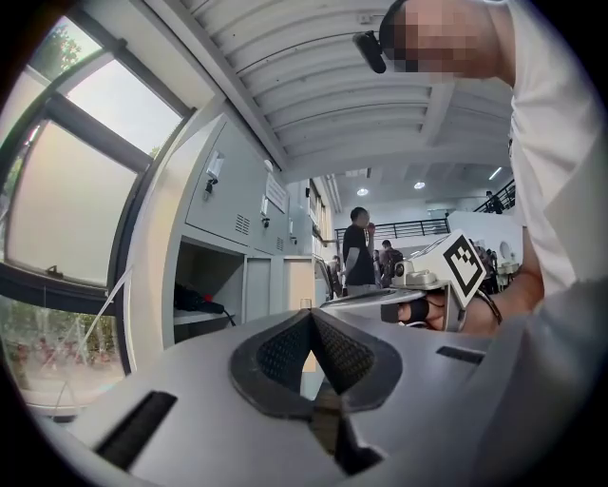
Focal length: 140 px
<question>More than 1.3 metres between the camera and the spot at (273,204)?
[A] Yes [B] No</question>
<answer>B</answer>
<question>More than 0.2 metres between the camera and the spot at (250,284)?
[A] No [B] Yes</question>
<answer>B</answer>
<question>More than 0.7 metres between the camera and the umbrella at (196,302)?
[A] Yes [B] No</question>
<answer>B</answer>
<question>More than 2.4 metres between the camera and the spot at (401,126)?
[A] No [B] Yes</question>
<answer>A</answer>
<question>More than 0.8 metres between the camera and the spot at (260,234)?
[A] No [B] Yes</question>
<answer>A</answer>
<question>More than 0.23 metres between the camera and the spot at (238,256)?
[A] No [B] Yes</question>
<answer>B</answer>
